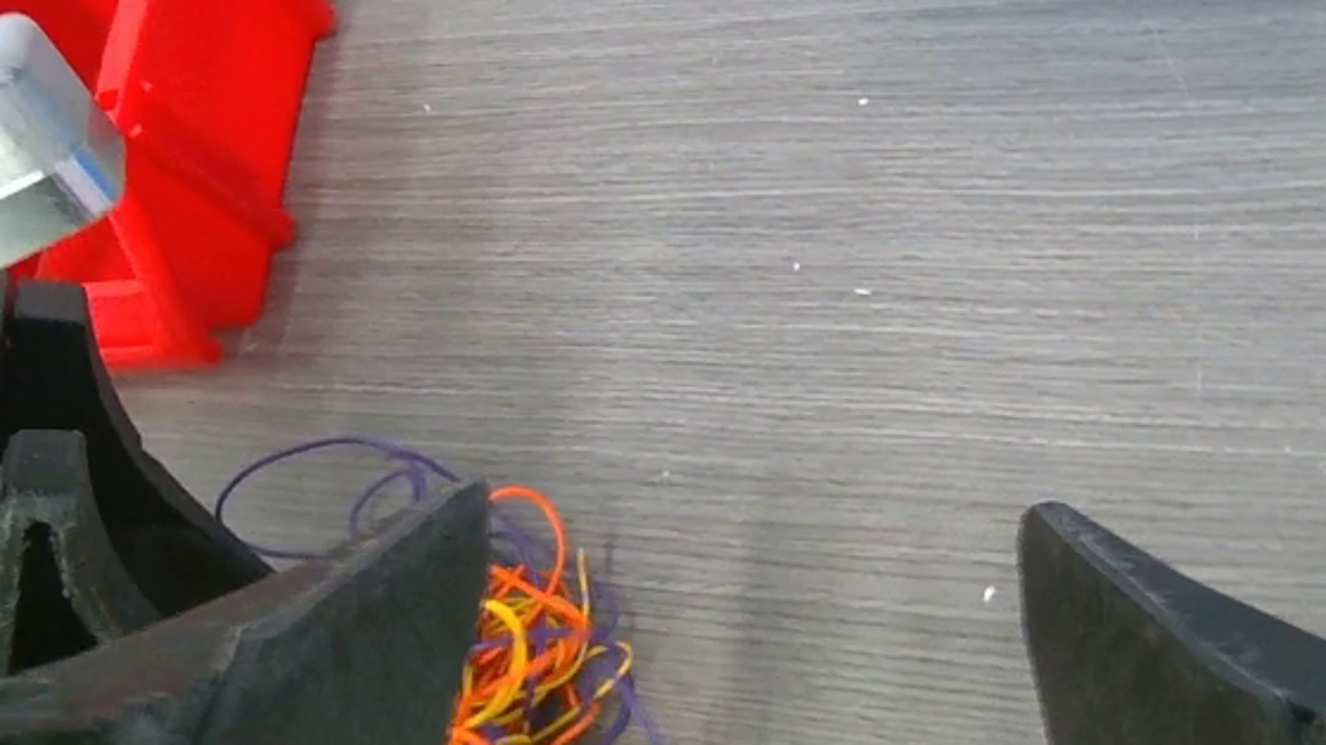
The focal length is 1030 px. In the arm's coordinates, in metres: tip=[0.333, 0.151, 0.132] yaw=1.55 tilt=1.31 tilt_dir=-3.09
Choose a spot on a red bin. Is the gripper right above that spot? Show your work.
Red bin: at (164, 46)
Going straight down, the gripper lands at: (884, 658)
Gap right in the picture ≈ -0.192 m
Gap up in the picture ≈ 0.171 m
Picture right, in the arm's axes = (cos(yaw), sin(yaw)) = (cos(1.55), sin(1.55)) = (0.021, 1.000)
Picture up, in the arm's axes = (-sin(yaw), cos(yaw)) = (-1.000, 0.021)
Move = gap right × picture right + gap up × picture up = -0.192 × (0.021, 1.000) + 0.171 × (-1.000, 0.021) = (-0.175, -0.188) m
Target = tip + move = (0.333, 0.151) + (-0.175, -0.188) = (0.158, -0.037) m
Length of the move = √((-0.175)² + (-0.188)²) = 0.257 m
Lined up (within 0.02 m)? 0.257 ≥ 0.02, so no
